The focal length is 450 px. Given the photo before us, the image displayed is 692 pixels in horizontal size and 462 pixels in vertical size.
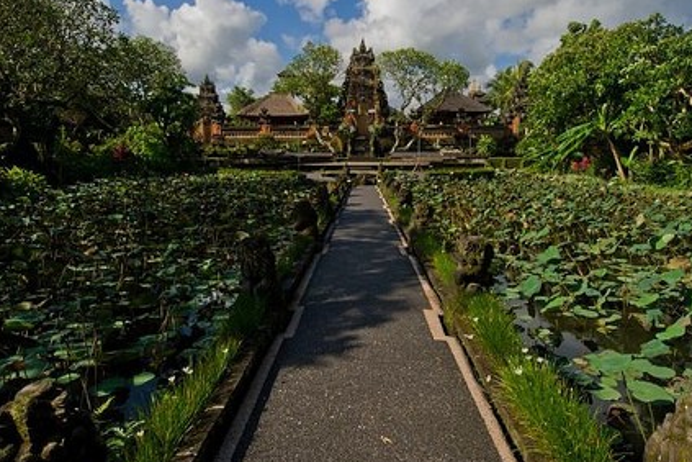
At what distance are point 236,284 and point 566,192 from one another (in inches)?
414

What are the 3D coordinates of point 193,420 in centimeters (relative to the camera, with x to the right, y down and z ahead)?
(-101, 125, 313)

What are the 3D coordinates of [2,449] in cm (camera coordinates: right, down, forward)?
(-158, 100, 220)

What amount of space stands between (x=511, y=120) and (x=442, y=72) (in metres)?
13.2

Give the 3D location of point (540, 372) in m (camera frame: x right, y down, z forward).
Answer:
(1.37, 0.98, 3.14)

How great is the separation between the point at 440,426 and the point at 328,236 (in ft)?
23.3

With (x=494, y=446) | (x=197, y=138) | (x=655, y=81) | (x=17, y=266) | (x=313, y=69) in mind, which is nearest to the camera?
(x=494, y=446)

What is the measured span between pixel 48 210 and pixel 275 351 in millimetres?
6934

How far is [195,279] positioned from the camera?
19.7ft

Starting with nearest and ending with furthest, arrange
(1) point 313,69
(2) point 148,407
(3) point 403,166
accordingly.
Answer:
(2) point 148,407 → (3) point 403,166 → (1) point 313,69

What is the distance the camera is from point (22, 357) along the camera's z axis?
336cm

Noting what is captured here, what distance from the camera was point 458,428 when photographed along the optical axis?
325 centimetres

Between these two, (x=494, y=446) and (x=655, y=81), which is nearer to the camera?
(x=494, y=446)

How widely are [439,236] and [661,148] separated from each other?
13162mm

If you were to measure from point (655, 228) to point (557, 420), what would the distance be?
22.6 ft

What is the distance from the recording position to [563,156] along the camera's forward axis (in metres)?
19.5

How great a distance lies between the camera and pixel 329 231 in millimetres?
10741

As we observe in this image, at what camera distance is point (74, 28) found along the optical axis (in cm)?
1712

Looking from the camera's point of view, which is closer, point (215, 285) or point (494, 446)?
point (494, 446)

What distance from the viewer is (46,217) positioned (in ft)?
28.7

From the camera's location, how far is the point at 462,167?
27.7m

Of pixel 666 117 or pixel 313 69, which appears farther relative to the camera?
pixel 313 69

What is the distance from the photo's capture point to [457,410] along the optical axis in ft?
11.4
